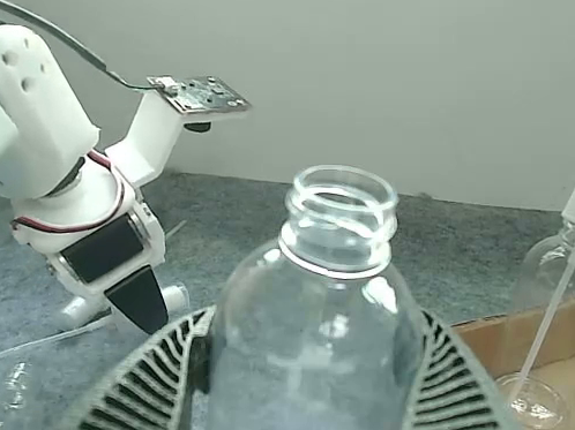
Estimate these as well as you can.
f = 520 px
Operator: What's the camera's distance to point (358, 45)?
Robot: 42.2 cm
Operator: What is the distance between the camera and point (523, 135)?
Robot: 41.9 cm
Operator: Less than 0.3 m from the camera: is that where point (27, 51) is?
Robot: yes
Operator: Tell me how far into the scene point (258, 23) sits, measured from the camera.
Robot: 43.6 cm
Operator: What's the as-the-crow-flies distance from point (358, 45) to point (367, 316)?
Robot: 37.0 cm
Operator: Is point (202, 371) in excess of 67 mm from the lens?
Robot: yes
